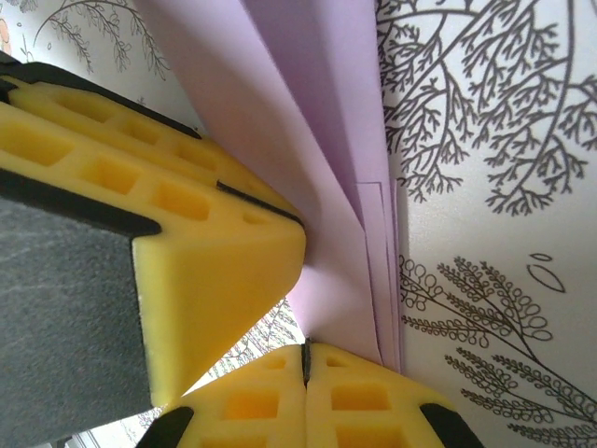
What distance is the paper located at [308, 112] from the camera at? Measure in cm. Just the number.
7.5
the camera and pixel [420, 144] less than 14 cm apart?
yes
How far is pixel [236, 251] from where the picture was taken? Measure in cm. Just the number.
6.0
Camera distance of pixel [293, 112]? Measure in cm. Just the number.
7.6
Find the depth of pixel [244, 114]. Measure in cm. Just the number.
8.5
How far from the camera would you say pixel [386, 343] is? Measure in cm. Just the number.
7.9
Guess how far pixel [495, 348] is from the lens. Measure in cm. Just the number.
6.6
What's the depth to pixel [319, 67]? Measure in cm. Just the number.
7.1
